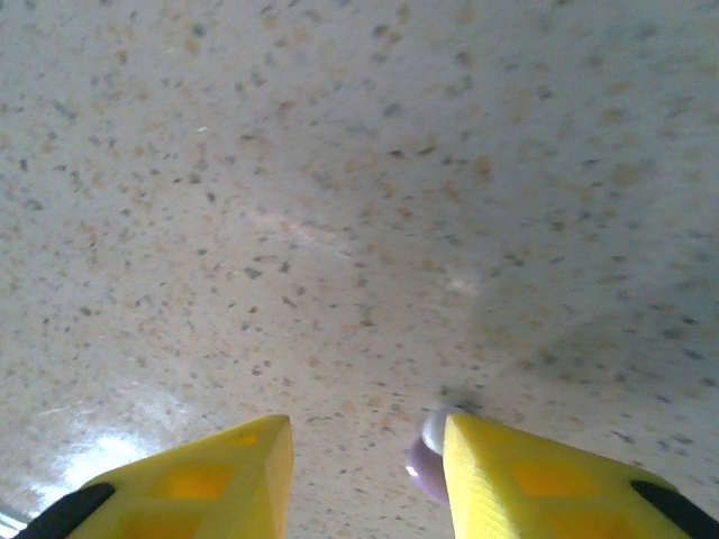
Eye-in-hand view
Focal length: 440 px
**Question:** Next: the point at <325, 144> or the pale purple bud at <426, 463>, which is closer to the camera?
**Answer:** The point at <325, 144>, it seems.

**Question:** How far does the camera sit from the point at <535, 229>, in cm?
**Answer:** Roughly 8.4 centimeters from the viewpoint.

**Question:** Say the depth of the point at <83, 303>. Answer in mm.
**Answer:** Approximately 141 millimeters.

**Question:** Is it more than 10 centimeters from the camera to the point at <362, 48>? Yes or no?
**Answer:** No.

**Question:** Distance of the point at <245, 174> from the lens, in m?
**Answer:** The point at <245, 174> sits about 0.099 meters away.

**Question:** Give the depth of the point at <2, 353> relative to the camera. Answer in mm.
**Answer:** Close to 174 millimeters.

